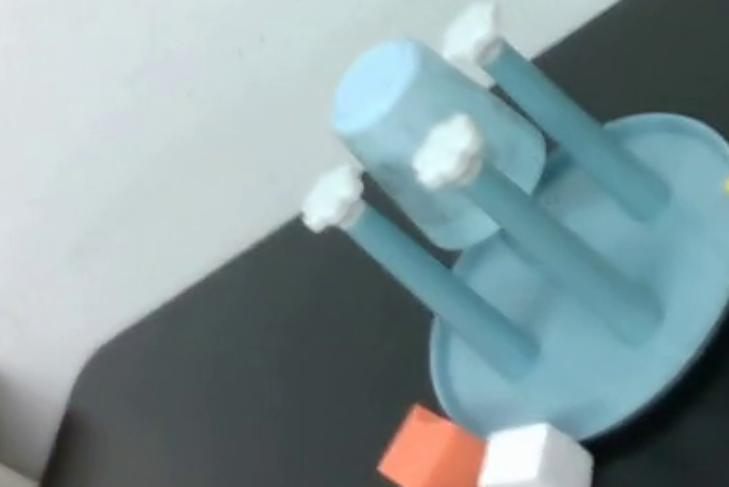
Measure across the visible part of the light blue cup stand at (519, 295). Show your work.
True span ≈ 15.5 cm
Edges: (438, 395), (669, 113)
Apparent span = sqrt((669 - 438)^2 + (395 - 113)^2) = 365 px
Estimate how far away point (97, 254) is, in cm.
75.9
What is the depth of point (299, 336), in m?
0.61
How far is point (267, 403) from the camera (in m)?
0.60
